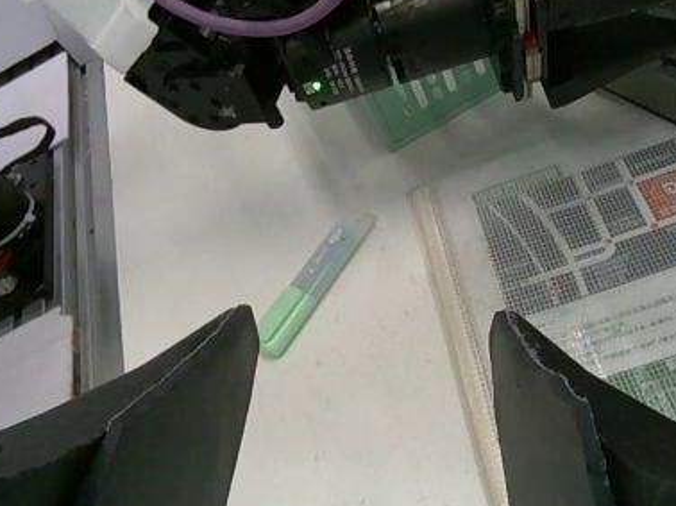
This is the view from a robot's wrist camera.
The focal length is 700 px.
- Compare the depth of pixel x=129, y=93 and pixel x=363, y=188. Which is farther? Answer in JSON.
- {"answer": "pixel x=129, y=93"}
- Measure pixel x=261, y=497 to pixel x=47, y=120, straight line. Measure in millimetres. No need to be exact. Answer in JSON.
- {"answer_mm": 538}
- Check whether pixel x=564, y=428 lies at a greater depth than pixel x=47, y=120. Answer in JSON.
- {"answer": false}
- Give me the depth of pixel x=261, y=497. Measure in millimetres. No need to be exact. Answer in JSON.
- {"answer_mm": 400}
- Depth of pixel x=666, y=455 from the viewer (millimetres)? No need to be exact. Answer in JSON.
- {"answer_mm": 71}
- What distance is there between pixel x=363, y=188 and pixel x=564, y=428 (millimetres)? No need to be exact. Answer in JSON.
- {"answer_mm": 438}
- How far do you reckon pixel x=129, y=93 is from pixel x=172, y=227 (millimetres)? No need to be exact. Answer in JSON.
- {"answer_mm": 238}
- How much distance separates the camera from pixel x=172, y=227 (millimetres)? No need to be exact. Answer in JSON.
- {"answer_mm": 583}
